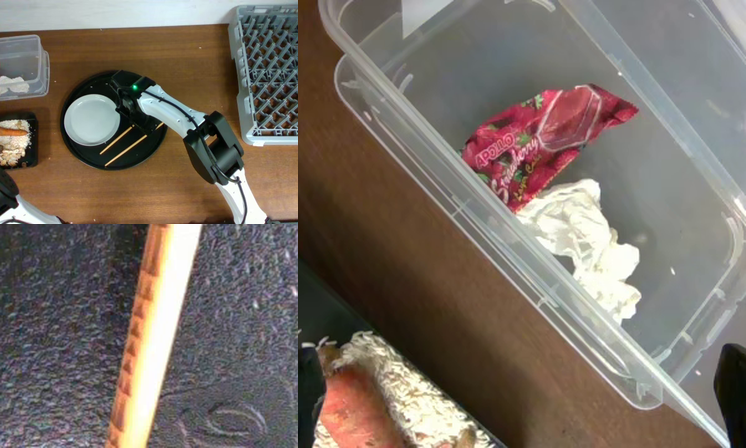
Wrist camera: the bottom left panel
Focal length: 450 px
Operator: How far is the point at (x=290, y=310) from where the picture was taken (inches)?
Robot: 3.2 inches
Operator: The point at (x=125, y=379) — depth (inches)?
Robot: 3.2 inches
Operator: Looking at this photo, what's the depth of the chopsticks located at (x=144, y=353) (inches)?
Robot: 3.0 inches
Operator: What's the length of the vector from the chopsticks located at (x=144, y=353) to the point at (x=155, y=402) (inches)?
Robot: 0.4 inches
